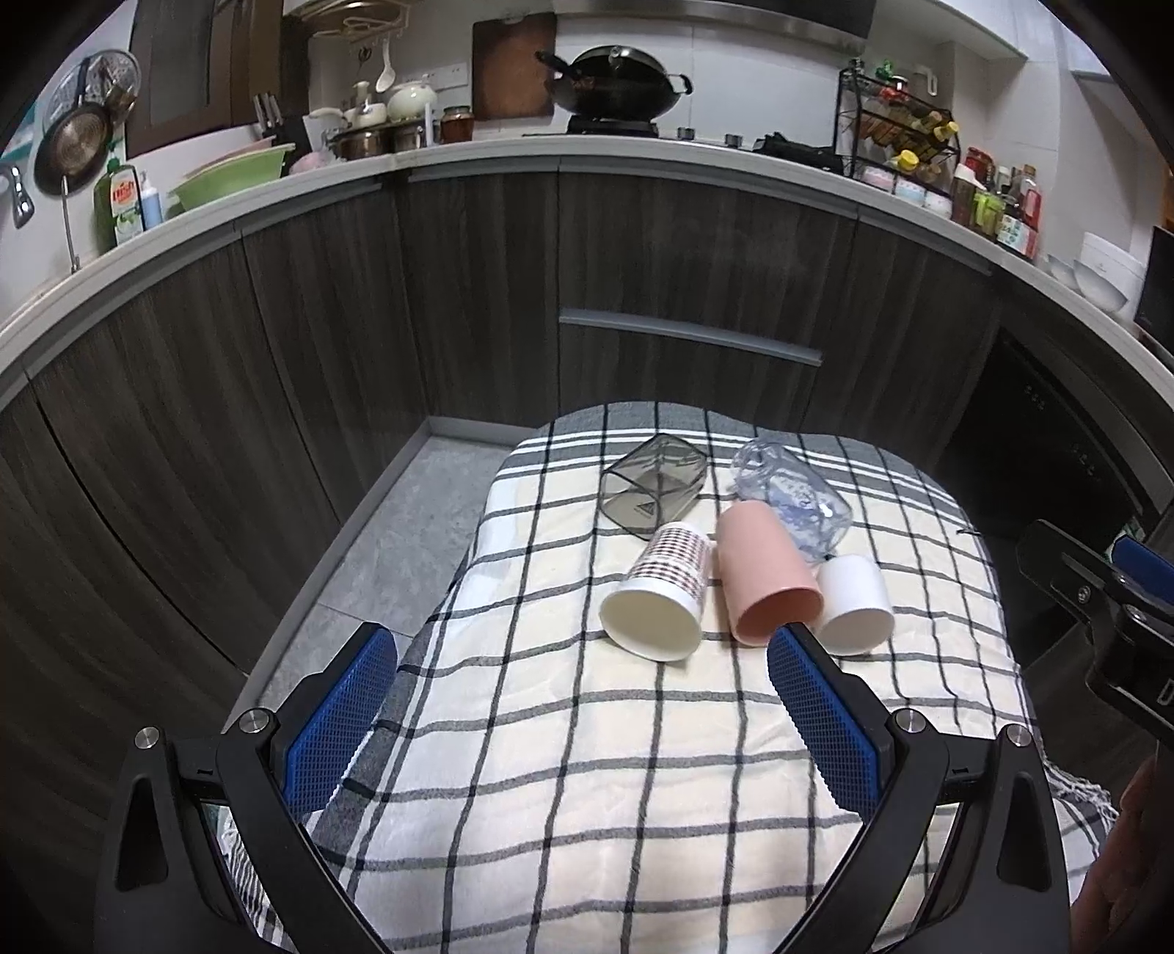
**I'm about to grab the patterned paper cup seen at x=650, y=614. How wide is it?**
I'd put it at 59 mm.

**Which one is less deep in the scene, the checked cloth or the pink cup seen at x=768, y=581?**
It looks like the checked cloth is nearer.

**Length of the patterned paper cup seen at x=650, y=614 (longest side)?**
Best guess, 104 mm.

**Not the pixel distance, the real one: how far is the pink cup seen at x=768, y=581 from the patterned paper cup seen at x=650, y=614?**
Estimated: 87 mm.

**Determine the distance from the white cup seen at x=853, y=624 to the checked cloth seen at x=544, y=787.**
Somewhere around 250 mm.

